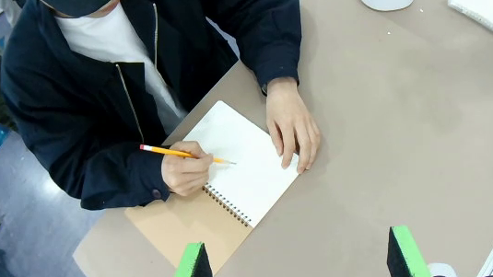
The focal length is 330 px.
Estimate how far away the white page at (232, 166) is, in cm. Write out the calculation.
Actual size ≈ 13.1 cm
Opposite edges: (214, 188), (264, 131)
Size in pixels = √((264 - 214)² + (188 - 131)²) = 76 px
Distance = focal length × actual size / size in pixels = 330 × 13.1 / 76 = 56.9 cm
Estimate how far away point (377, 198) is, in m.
0.519
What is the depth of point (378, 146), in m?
0.549
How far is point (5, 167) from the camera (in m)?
1.701
